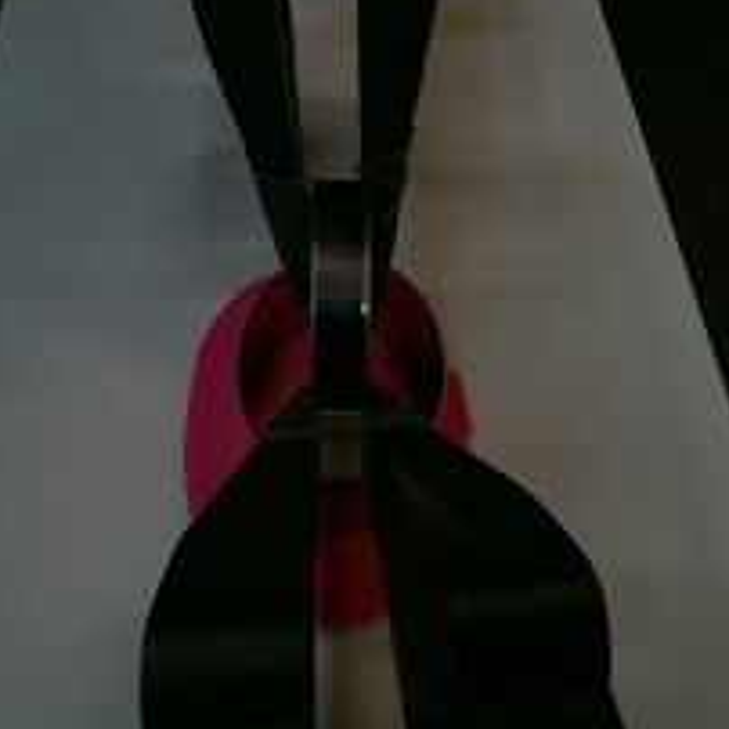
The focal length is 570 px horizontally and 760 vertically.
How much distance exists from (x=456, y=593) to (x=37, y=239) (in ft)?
0.54

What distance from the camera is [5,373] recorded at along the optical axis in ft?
0.53

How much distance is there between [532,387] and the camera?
0.17m

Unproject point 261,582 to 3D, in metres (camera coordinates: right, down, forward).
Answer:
(-0.015, 0.023, 0.079)

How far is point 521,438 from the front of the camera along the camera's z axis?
0.16 m

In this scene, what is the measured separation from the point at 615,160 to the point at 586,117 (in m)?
0.02

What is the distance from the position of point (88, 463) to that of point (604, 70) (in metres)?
0.20

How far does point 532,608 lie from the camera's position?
0.07m

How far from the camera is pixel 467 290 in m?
0.18

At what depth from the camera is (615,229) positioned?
18.9cm

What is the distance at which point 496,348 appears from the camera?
6.78 inches

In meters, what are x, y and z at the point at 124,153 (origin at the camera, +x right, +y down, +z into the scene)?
(-0.082, -0.054, 0.188)

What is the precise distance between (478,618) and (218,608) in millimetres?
34

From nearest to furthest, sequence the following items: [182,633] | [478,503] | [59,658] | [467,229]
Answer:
[182,633]
[478,503]
[59,658]
[467,229]

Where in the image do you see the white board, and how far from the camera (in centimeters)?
(88, 261), 17.4 centimeters

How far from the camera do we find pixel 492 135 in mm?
198

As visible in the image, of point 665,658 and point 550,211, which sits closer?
point 665,658

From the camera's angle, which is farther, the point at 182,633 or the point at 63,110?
the point at 63,110
